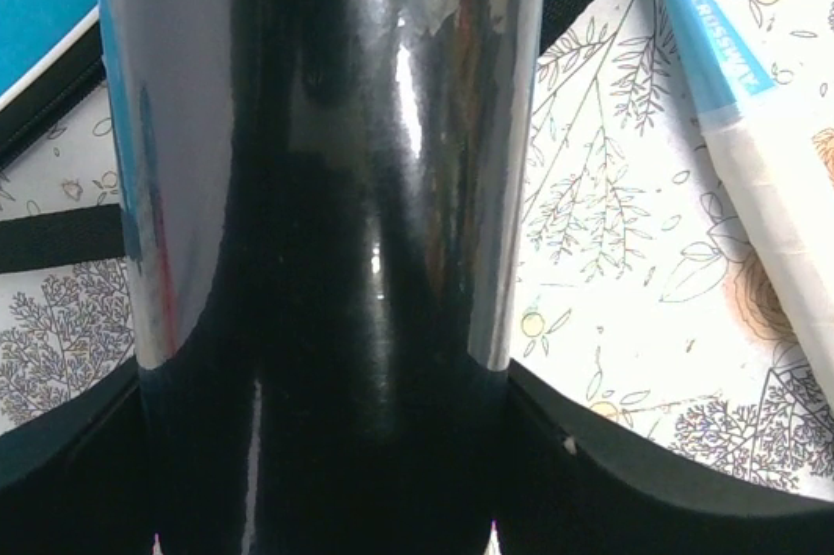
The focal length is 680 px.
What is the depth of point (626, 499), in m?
0.073
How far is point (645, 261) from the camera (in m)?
0.228
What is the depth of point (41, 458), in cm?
8.6
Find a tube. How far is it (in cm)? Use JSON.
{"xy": [320, 18], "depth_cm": 7.4}
